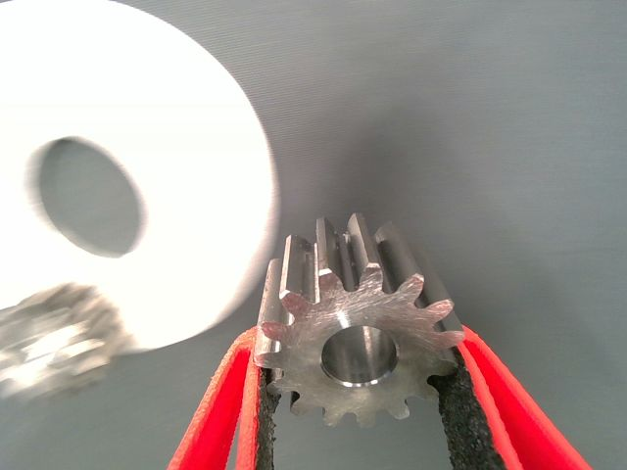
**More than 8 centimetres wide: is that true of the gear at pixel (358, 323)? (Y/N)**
N

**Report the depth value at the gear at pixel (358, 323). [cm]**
approx. 7.0 centimetres

